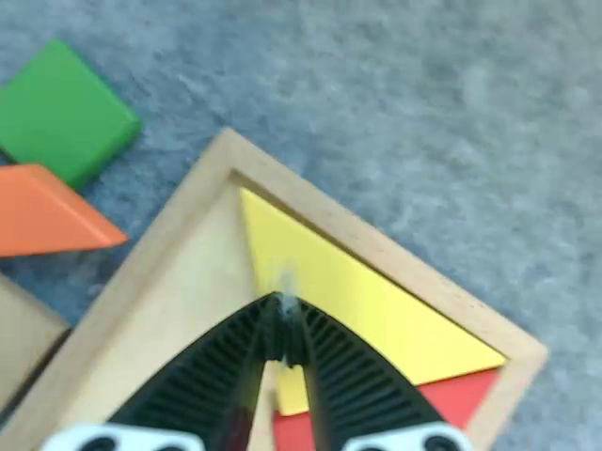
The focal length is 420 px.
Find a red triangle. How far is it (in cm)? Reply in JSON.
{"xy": [456, 396], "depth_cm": 12.6}
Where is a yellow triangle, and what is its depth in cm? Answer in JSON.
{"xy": [431, 349], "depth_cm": 12.6}
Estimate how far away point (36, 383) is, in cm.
12.3
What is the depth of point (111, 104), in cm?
12.6
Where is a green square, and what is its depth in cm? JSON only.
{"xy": [63, 121], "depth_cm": 12.5}
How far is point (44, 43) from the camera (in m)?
0.135
